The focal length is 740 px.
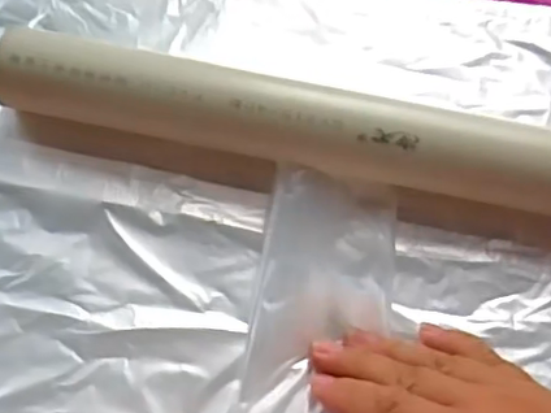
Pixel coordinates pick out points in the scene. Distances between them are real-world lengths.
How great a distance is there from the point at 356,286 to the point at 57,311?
133mm

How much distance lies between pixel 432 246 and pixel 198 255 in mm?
108

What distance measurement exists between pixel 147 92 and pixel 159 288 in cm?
8.8

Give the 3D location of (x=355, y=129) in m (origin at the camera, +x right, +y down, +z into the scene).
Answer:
(0.034, -0.034, 0.327)

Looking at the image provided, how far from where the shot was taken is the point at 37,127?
347mm

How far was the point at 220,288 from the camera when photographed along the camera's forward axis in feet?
1.095

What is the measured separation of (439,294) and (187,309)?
0.114 m

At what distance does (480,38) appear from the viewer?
0.390 m

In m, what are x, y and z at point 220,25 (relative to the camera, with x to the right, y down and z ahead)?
(-0.030, -0.094, 0.378)

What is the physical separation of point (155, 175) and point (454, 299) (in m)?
0.148

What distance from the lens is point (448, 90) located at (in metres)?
0.379

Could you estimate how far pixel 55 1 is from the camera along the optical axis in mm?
373

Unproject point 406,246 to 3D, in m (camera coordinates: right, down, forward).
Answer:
(0.058, 0.018, 0.346)

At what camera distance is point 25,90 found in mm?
323

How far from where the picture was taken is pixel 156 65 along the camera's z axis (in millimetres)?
327

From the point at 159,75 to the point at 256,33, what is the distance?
7.6 centimetres

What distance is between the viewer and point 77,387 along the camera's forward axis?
0.311m

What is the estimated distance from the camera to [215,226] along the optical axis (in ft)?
1.122
